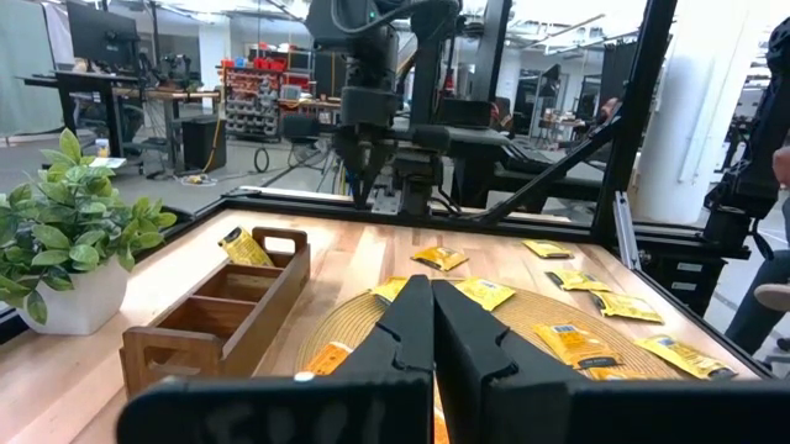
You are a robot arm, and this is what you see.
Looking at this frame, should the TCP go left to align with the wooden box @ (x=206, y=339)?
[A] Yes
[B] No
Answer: A
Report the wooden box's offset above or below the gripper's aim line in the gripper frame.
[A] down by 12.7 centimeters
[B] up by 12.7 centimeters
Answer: A
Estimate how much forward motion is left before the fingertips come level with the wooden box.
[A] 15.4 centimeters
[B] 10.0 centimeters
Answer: A
